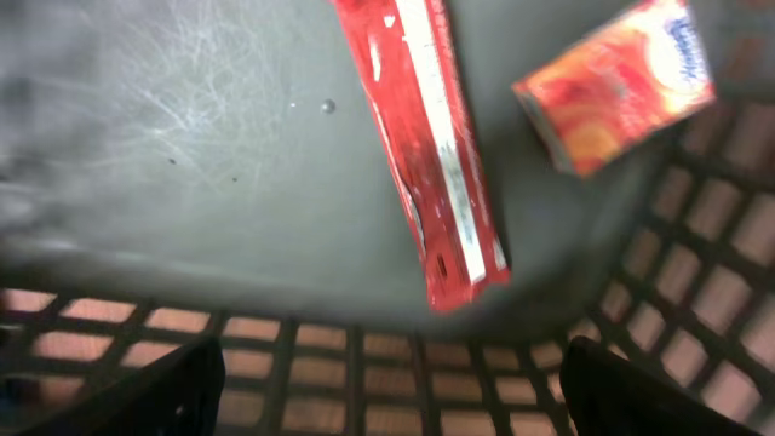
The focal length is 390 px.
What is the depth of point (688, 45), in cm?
17.0
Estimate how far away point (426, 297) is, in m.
0.23
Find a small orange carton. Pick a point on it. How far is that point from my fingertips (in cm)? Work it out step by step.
Where the fingertips would meet: at (385, 357), depth ≈ 9.5 cm
Small orange carton: at (625, 84), depth ≈ 17.5 cm
Forward = object depth − fingertip depth = 17.5 − 9.5 = 8.0 cm
Right of the fingertips ≈ 10.6 cm
Down from the fingertips ≈ -9.4 cm
Straight-line distance = √(forward² + right² + down²) = √(8.0² + 10.6² + (-9.4)²) = 16.3 cm
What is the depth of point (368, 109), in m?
0.19
